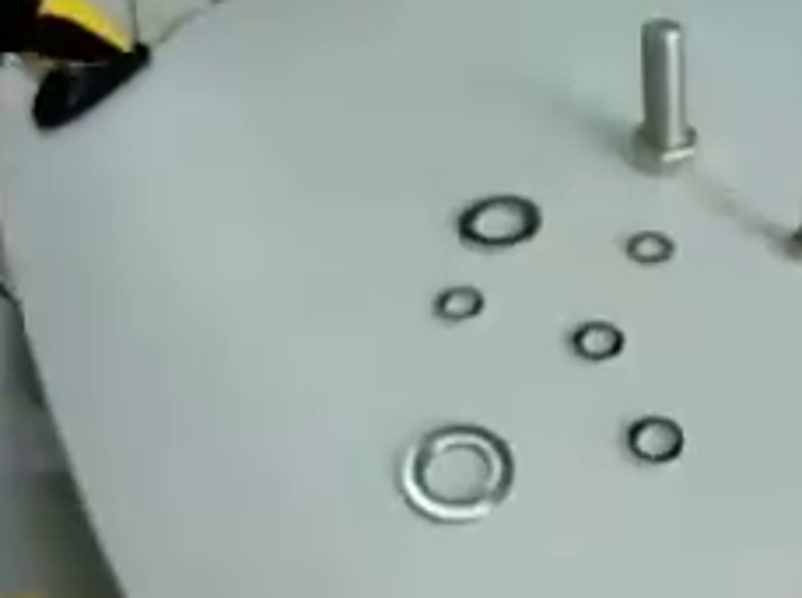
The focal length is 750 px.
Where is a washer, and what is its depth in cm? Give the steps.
Position in the image: (450, 442)
Opposite edges: (401, 473), (513, 473)
Apparent span = 513 - 401 = 112 px
Physical span ≈ 3.5 cm
Depth = focal length * physical span / apparent span = 750 * 3.5 / 112 = 23.4 cm
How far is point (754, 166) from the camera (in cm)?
29.8
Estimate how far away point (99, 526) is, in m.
0.241
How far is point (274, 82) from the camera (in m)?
0.465
